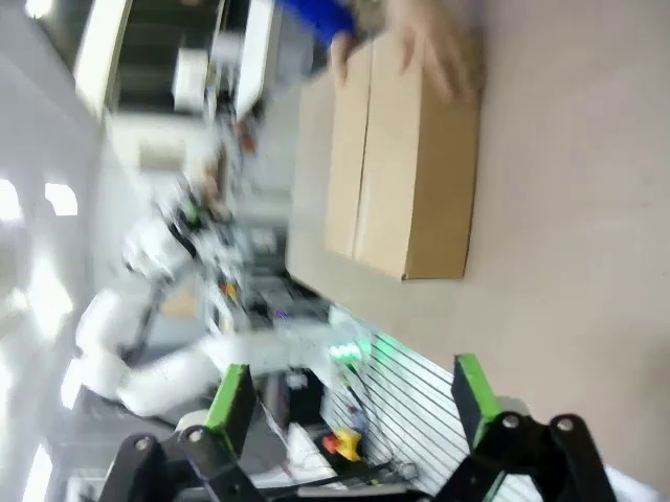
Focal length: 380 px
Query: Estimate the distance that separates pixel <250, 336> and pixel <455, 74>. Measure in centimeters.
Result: 70.6
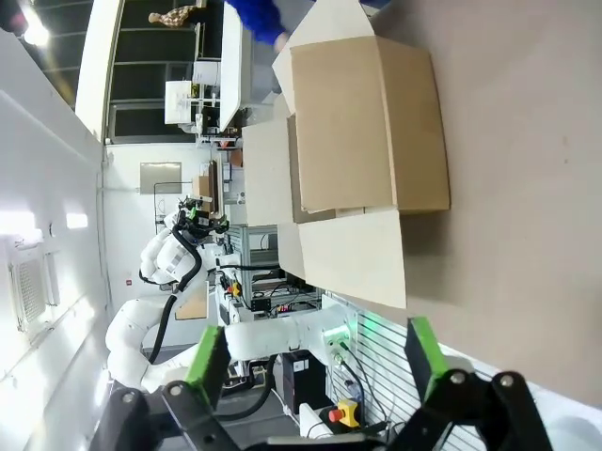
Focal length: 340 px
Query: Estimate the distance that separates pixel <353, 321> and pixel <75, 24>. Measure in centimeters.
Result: 627.2
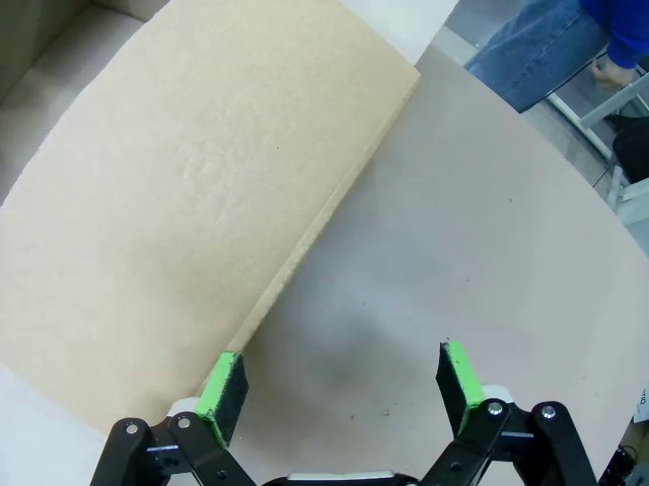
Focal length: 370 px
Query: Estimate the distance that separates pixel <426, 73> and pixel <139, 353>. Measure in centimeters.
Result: 32.1
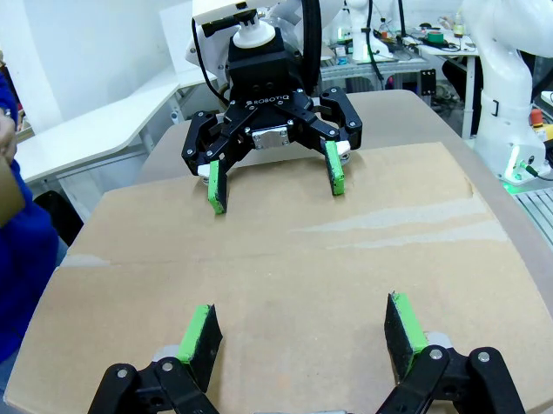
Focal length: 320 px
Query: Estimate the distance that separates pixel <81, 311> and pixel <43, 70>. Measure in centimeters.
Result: 160.4
